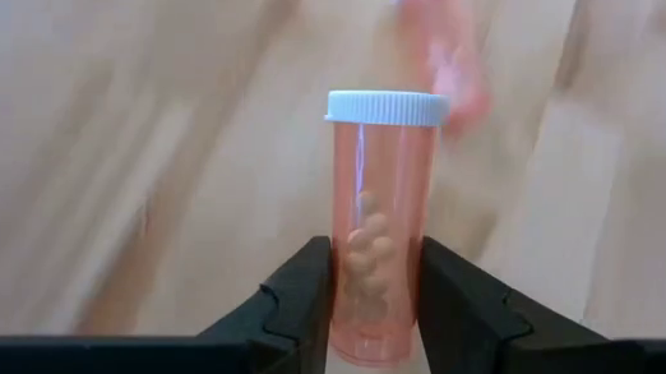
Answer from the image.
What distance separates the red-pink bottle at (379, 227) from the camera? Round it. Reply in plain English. The z-distance from the camera to the red-pink bottle at (379, 227) is 9 cm.
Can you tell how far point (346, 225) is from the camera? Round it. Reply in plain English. Point (346, 225) lies at roughly 10 cm from the camera.
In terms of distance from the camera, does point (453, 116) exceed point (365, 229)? Yes.
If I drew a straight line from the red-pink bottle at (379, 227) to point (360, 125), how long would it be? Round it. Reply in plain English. Straight-line distance, the red-pink bottle at (379, 227) to point (360, 125): 2 cm.
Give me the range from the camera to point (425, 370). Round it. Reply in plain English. Point (425, 370) is at a depth of 15 cm.
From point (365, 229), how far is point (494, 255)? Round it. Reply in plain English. Going straight from point (365, 229) to point (494, 255) covers 10 cm.
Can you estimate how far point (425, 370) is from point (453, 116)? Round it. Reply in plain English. A string stretched from point (453, 116) to point (425, 370) would measure 10 cm.
